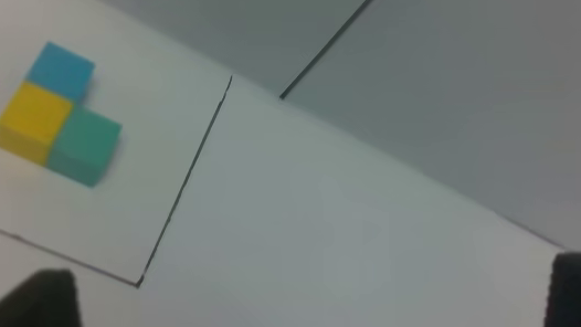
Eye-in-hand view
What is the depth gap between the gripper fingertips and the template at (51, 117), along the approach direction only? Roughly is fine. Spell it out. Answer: Fourteen inches.
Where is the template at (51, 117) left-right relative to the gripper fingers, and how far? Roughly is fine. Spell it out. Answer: Left by seven inches.
